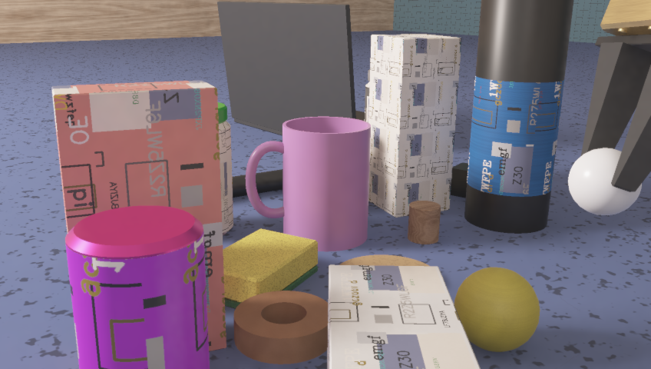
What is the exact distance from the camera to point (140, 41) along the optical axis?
3.294 m

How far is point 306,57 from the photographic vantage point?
98.2 centimetres

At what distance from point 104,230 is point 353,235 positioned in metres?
0.330

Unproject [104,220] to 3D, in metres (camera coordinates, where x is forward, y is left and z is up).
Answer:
(0.320, 0.112, -0.018)

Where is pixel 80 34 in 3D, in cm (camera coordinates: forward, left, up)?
(324.9, 125.4, 77.0)

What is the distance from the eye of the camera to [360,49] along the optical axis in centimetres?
294.8

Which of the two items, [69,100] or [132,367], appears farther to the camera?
[69,100]

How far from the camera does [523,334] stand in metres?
0.410

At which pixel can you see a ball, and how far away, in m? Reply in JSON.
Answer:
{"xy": [497, 309], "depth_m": 0.406}

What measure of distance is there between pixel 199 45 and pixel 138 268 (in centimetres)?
289.2

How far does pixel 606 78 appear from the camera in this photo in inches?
15.28

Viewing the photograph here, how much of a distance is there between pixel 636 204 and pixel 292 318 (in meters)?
0.494

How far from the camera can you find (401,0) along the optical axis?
464.7 centimetres

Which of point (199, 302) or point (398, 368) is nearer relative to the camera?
point (398, 368)

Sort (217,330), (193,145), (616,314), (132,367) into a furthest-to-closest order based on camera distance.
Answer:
1. (616,314)
2. (217,330)
3. (193,145)
4. (132,367)

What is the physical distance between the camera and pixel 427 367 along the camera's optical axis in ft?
0.902

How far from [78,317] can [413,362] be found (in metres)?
0.160

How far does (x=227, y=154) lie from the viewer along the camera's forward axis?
2.022ft
